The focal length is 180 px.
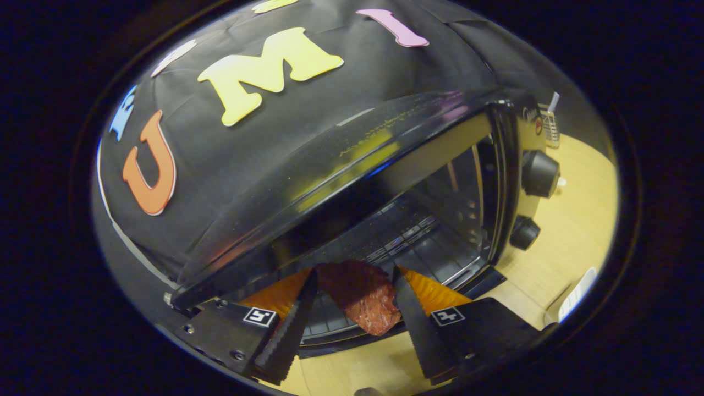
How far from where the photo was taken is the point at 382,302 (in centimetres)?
12.6

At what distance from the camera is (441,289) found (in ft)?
0.300

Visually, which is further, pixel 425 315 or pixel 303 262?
pixel 303 262

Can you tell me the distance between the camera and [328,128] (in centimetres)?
38.5

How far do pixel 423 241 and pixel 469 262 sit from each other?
6.1 cm

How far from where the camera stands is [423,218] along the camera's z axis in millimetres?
201

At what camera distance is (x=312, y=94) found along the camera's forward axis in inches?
13.61

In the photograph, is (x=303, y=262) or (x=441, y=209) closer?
(x=441, y=209)

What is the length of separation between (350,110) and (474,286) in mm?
456

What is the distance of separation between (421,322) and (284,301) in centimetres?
8.1

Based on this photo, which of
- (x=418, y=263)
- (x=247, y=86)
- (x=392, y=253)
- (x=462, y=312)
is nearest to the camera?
(x=462, y=312)

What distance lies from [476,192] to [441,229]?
9.2cm

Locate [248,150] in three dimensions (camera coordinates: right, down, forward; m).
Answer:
(-0.257, -0.136, 0.344)

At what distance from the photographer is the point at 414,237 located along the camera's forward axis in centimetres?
19.0

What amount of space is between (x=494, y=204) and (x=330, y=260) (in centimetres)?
19.6

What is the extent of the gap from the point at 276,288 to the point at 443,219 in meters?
0.175

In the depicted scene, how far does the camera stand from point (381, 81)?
1.223 ft

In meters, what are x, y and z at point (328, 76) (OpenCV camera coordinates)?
(-0.074, -0.364, 0.337)

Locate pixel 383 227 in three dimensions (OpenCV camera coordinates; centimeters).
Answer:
(3.4, 3.9, 22.5)

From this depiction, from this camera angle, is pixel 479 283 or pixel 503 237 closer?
pixel 503 237

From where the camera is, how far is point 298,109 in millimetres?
351

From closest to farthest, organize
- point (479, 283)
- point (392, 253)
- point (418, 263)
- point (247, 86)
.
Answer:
point (479, 283), point (418, 263), point (392, 253), point (247, 86)

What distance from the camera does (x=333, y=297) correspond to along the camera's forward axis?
146mm
